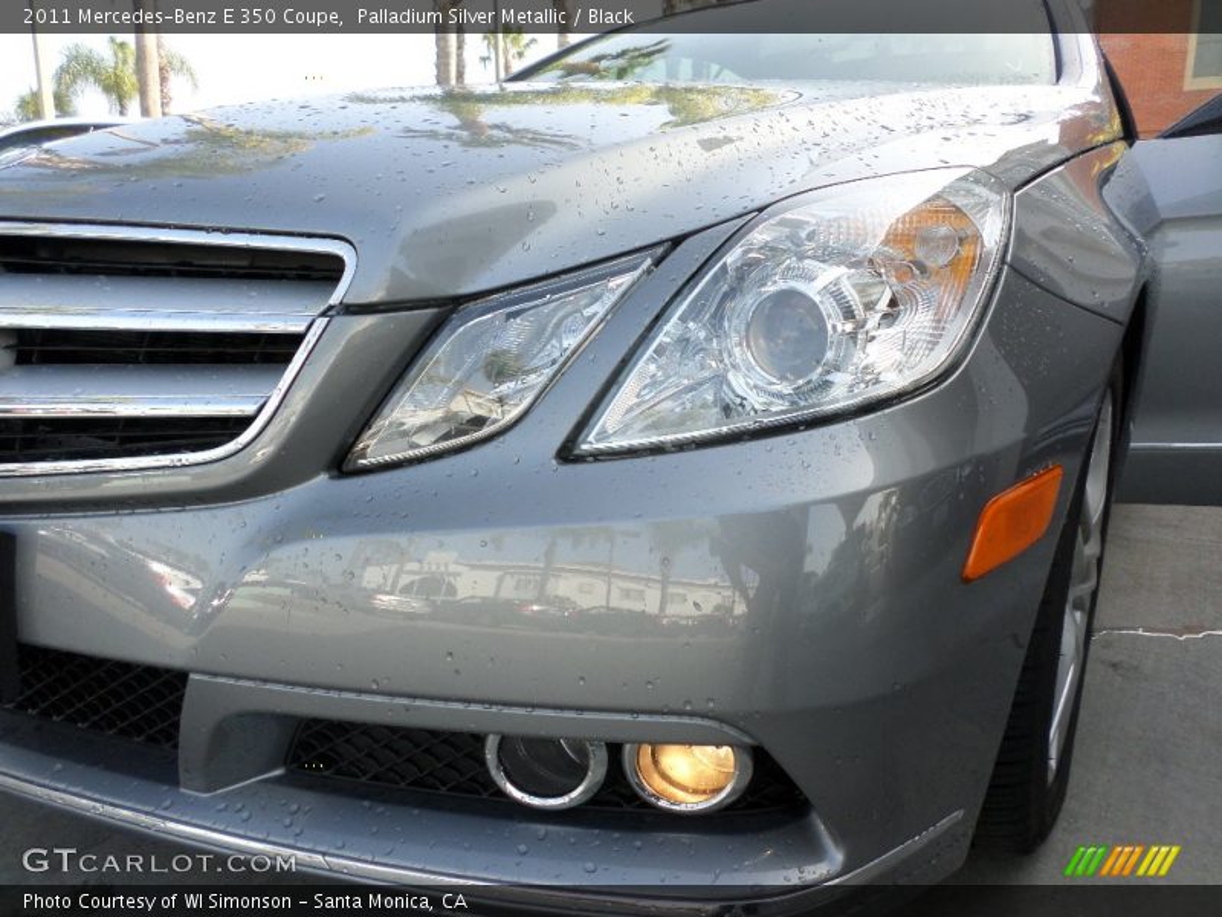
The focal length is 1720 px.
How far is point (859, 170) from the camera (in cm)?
152.9
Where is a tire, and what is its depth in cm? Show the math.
Position in the image: (1054, 659)
Edge pixels: (1013, 847), (1118, 366)
Apparent span = √((1118 − 1013)² + (847 − 366)²) = 492 px
Real span ≈ 48.7 cm
Distance from the camera = focal length × real span / apparent span = 1720 × 48.7 / 492 = 170.3 cm
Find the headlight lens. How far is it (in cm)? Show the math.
Position in the image: (814, 314)
Edge pixels: (579, 445), (1007, 200)
Apparent span = √((1007 − 579)² + (445 − 200)²) = 493 px
Real span ≈ 41.1 cm
Distance from the camera = focal length × real span / apparent span = 1720 × 41.1 / 493 = 143.4 cm
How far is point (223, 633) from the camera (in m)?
1.416
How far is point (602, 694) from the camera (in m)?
1.358
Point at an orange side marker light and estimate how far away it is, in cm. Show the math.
Position in the image: (1013, 523)
Edge pixels: (964, 581), (1060, 466)
Apparent span = √((1060 − 964)² + (581 − 466)²) = 150 px
Real span ≈ 12.6 cm
Distance from the camera = focal length × real span / apparent span = 1720 × 12.6 / 150 = 144.5 cm
